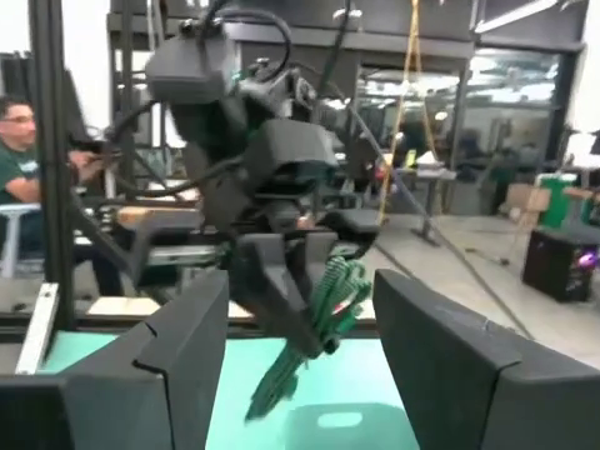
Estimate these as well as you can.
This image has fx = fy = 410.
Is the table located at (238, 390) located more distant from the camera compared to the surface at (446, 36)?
no
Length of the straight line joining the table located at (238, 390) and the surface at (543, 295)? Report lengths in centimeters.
Approximately 295.4cm.
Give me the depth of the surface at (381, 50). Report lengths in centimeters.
Roughly 408.6cm from the viewpoint.
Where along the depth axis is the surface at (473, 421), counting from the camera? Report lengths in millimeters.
68mm, roughly.
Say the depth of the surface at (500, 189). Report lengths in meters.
About 4.733m from the camera.
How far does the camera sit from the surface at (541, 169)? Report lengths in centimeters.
Roughly 473.2cm from the viewpoint.
